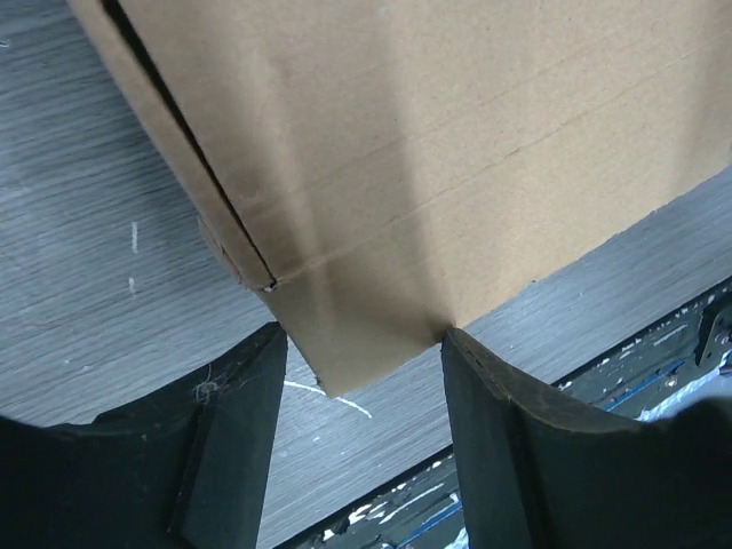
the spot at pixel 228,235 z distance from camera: 94 mm.
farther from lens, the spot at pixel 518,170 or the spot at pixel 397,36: The spot at pixel 518,170.
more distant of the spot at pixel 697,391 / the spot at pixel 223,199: The spot at pixel 697,391.
